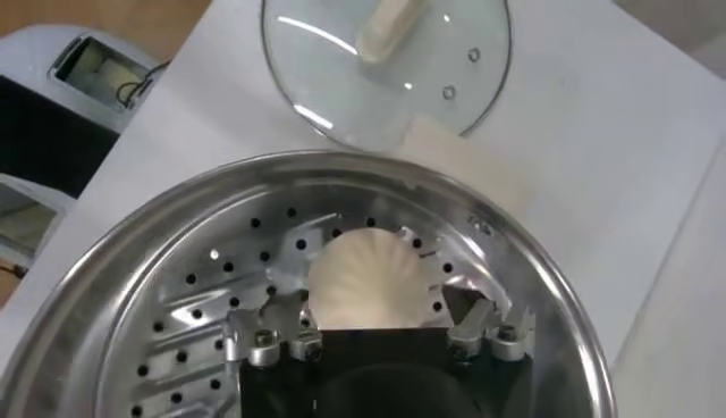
larger camera distance the surface at (103,34) or the surface at (580,69): The surface at (103,34).
the surface at (624,250) range from camera: 44.3 cm.
the surface at (285,108) range from camera: 40.0 cm.
